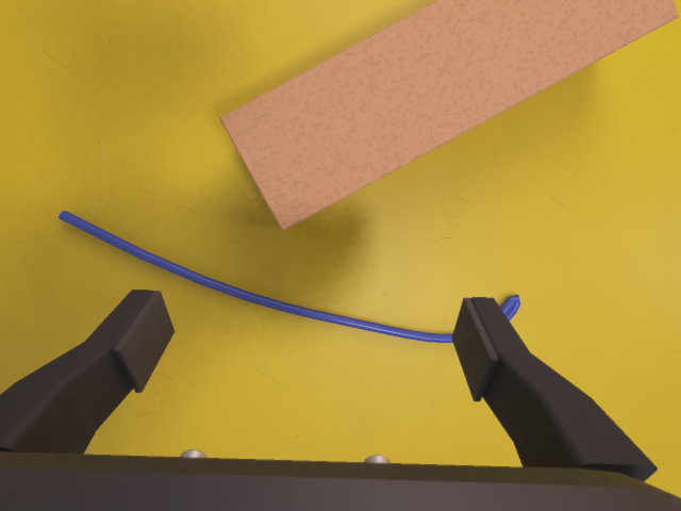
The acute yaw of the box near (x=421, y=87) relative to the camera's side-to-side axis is 28 degrees.
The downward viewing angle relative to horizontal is 81 degrees.
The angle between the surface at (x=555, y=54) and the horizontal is 0 degrees.
